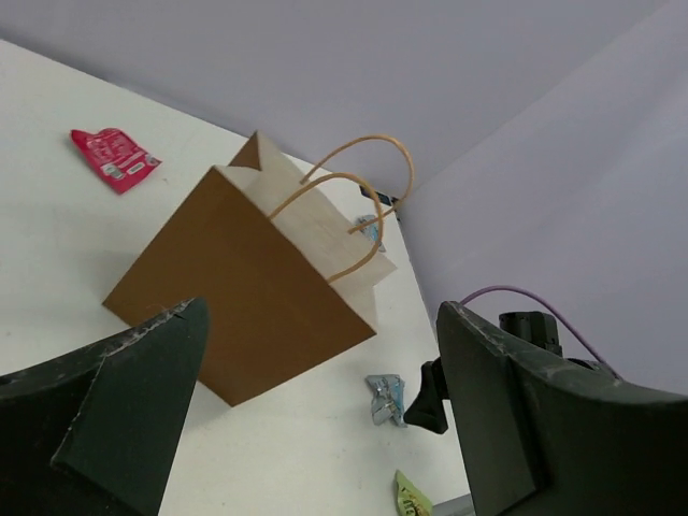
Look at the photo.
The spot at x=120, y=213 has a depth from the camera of 57.9 centimetres.
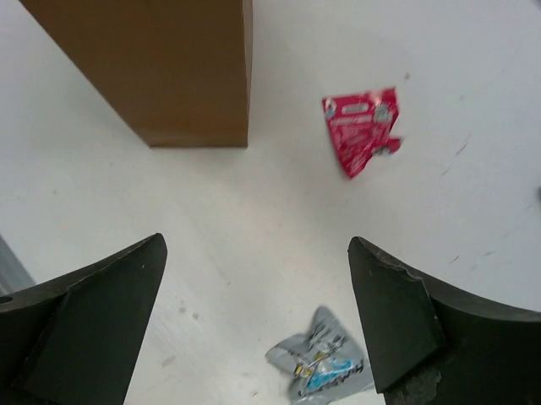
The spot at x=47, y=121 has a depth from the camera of 36.8 centimetres.
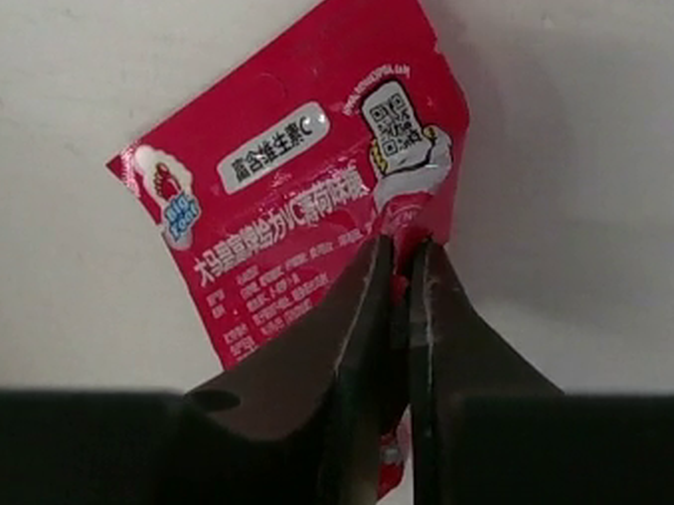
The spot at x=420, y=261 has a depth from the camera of 14.1 centimetres.
